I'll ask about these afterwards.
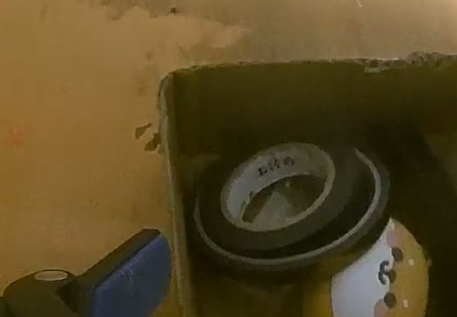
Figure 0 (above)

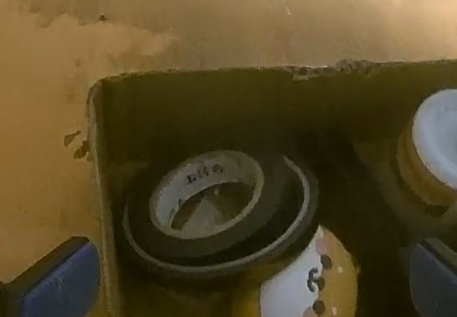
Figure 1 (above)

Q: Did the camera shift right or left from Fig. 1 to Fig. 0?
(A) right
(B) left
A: B
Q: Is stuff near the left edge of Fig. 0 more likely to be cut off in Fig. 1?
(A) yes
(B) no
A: A
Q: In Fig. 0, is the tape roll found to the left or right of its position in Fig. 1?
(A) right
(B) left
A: A
